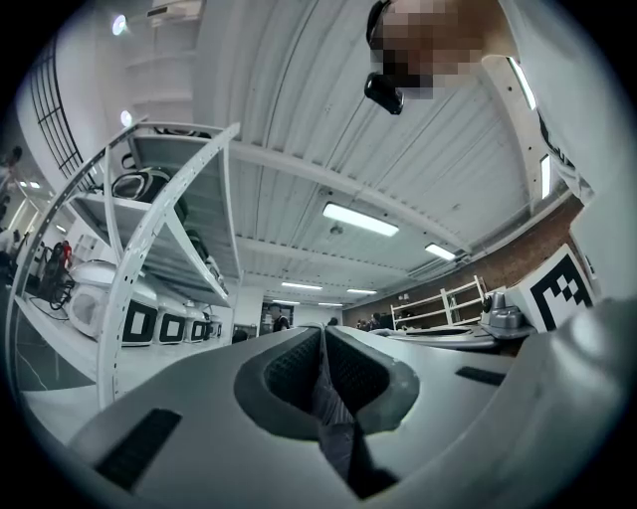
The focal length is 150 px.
Prompt: farther from camera: the spot at pixel column 251, row 310 or the spot at pixel column 444, row 172?
Response: The spot at pixel column 251, row 310.

Prompt: farther from camera: the spot at pixel column 301, row 152 or the spot at pixel column 396, row 199?
Response: The spot at pixel column 396, row 199.

Prompt: farther from camera: the spot at pixel column 432, row 195 or the spot at pixel column 208, row 328?
Response: The spot at pixel column 432, row 195.

Prompt: Estimate how far from the lens the spot at pixel column 416, row 298 is. Answer in m. No need to be exact.
Response: 4.2 metres.

